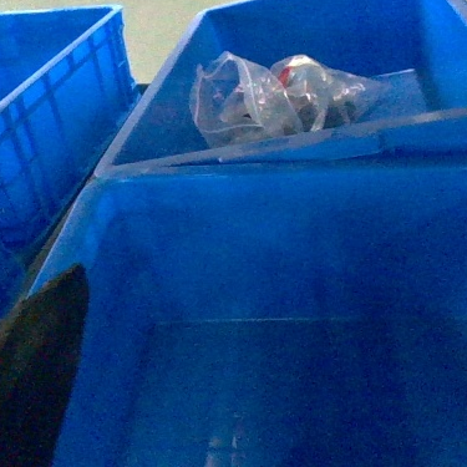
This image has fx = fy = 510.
The distance from the fingertips to the empty bin near x=331, y=279 is 32.3cm.
